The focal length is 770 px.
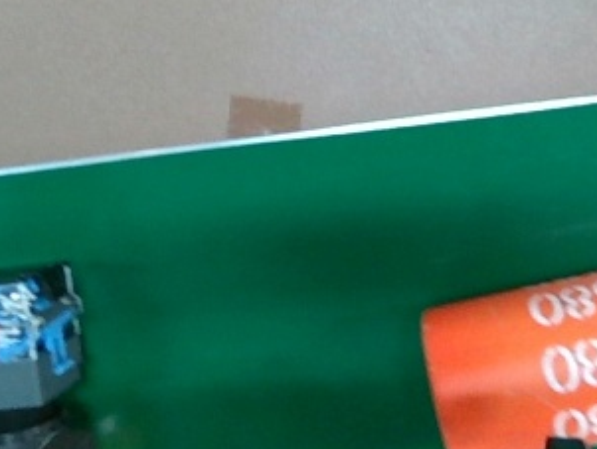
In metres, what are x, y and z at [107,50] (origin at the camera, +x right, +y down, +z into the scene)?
(-0.077, -0.071, 0.315)

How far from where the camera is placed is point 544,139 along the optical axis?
221 mm

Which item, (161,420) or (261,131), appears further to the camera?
(261,131)

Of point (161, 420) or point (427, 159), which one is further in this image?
point (161, 420)

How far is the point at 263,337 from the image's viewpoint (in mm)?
247

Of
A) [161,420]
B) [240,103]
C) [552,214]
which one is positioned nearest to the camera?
[552,214]

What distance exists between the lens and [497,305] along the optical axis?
0.704 ft

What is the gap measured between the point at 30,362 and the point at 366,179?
0.111 metres

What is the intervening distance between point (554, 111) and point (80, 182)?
0.487 feet

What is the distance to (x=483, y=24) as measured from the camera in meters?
0.287

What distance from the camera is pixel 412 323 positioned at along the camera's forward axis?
238 millimetres

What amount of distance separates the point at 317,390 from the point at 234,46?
0.140 metres

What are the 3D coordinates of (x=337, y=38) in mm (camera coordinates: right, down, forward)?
(15, -73, 298)

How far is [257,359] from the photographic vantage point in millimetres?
248

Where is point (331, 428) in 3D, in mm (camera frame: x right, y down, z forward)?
(11, 64, 248)

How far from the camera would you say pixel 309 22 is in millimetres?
299

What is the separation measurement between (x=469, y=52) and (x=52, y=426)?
0.644 feet

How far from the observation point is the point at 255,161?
0.238 m

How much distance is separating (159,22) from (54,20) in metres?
0.044

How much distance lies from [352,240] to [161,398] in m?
0.082

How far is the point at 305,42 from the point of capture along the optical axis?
30.0 cm

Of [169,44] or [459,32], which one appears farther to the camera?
[169,44]

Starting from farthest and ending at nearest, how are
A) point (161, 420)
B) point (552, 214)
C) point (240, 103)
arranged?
point (240, 103), point (161, 420), point (552, 214)
